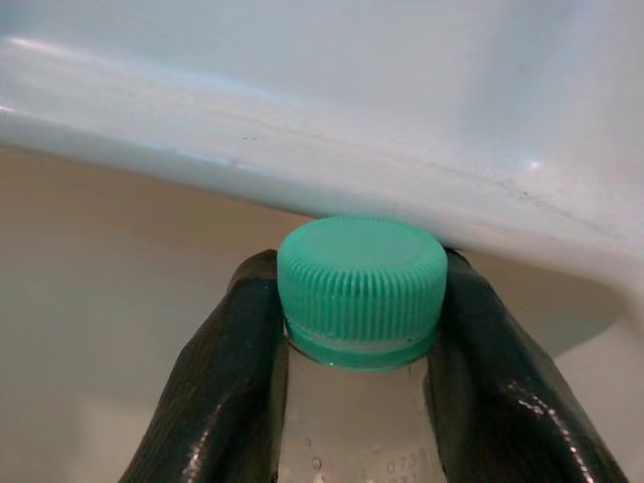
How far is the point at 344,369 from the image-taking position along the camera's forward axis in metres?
0.068

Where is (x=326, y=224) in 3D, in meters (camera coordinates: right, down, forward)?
(0.001, -0.002, 0.078)

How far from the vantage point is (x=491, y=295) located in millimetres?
66

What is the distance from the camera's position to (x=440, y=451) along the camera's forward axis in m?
0.069

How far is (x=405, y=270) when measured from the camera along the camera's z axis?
0.068 metres

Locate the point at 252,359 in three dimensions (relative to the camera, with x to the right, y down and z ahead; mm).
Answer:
(-11, 19, 62)

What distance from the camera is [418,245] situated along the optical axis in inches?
2.87

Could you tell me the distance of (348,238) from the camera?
0.240ft

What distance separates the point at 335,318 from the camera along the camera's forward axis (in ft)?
0.221

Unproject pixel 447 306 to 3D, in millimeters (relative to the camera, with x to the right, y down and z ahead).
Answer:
(20, 11, 64)

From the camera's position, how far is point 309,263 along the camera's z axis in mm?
65

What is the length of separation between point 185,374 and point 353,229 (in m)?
0.038

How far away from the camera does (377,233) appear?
0.246ft
